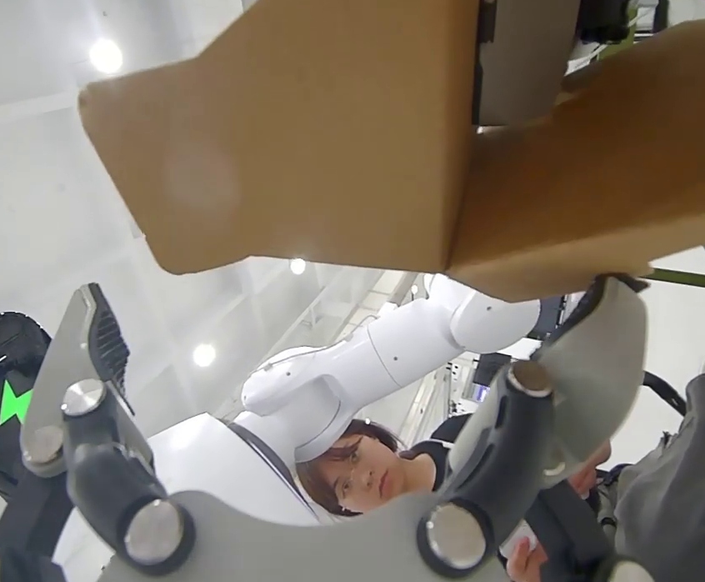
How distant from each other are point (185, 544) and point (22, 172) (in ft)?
12.239

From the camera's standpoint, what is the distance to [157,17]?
3.021 m

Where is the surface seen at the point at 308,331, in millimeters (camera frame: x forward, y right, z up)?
(5185, -561, -487)

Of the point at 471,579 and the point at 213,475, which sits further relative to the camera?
the point at 213,475

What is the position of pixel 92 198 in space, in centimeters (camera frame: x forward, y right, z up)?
(310.1, -216.1, 76.9)

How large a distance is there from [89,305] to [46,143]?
3679 millimetres

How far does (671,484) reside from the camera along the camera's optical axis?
455mm

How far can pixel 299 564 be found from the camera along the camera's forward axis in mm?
59

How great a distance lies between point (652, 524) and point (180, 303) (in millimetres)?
4039

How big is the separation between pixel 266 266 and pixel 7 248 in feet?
7.792

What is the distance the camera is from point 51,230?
9.688 ft

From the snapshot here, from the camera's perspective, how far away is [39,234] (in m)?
2.901

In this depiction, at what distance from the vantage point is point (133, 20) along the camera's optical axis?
2.910 meters

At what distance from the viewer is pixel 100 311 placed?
0.099 meters

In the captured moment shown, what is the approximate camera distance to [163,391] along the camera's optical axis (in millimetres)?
4101

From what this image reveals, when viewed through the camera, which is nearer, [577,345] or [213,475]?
[577,345]

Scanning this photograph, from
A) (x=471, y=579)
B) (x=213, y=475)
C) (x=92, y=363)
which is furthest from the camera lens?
(x=213, y=475)

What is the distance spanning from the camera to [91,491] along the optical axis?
6.3cm

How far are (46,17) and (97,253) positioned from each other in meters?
1.836

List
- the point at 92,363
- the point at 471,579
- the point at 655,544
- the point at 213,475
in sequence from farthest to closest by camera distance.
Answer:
the point at 655,544
the point at 213,475
the point at 92,363
the point at 471,579

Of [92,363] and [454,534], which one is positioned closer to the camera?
[454,534]

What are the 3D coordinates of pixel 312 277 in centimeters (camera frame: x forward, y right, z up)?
(505.2, -49.9, 20.7)

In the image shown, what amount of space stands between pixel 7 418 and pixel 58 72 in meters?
3.437
